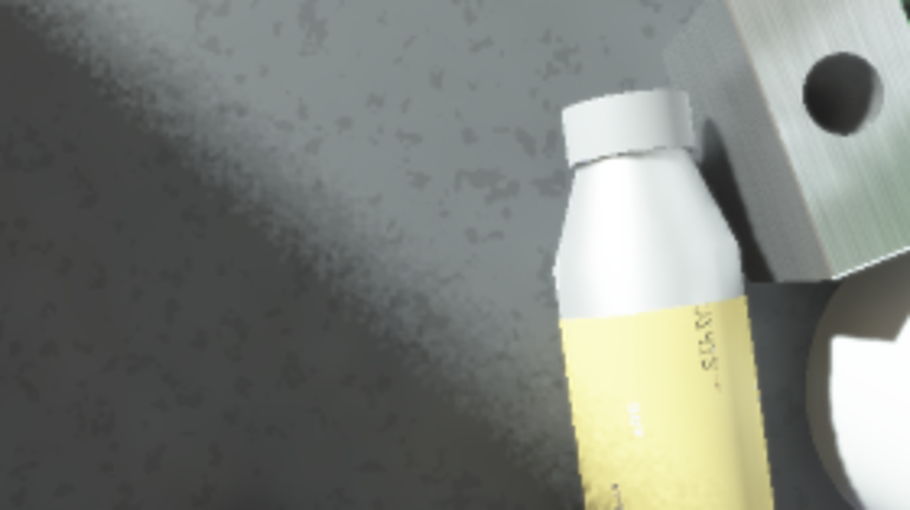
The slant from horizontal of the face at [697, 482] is 2°.
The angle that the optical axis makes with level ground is 88°.
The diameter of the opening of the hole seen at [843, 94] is 0.7 inches.
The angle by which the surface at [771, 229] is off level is 90°.
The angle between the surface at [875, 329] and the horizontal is 90°.
